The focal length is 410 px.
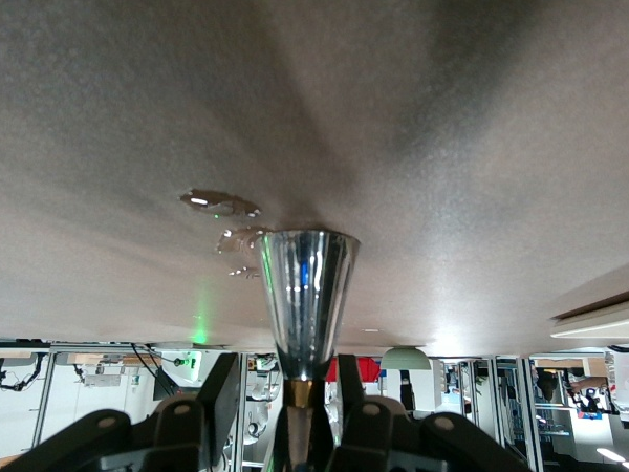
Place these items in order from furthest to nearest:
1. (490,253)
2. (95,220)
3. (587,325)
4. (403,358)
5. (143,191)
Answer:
(403,358) > (587,325) > (490,253) > (95,220) > (143,191)

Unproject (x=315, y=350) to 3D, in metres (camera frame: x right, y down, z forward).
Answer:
(0.000, 0.040, 0.141)

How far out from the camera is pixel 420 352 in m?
1.063

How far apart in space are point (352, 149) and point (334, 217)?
0.042m

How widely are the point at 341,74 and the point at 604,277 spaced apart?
8.02 inches

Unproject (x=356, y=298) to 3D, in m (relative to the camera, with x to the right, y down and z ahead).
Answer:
(0.029, 0.042, 0.277)

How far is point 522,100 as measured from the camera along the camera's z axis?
67 millimetres

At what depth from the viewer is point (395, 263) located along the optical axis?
179mm

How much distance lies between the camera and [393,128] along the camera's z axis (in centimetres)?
7.6

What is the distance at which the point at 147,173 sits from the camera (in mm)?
95

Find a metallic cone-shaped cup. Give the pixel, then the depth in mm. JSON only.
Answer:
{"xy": [306, 297], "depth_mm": 139}

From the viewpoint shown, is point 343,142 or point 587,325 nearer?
point 343,142

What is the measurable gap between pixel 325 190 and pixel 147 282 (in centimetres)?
16.6

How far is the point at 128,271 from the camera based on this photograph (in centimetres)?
20.0

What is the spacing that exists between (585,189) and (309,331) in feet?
0.300

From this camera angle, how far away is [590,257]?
0.539ft

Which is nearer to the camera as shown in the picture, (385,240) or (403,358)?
(385,240)

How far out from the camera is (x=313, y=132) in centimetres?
7.8
